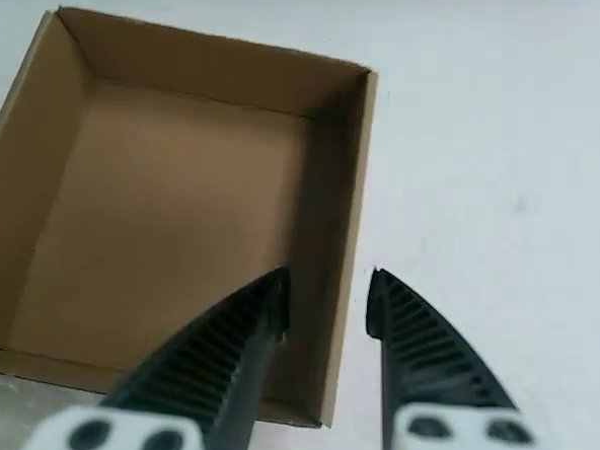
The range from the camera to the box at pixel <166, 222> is 0.251m.
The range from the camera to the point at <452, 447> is 0.071m.
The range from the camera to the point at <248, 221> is 0.254m.
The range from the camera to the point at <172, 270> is 0.243m.
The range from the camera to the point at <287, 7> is 0.311m.
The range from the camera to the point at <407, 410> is 0.079m.
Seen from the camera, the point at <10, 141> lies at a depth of 0.213m.
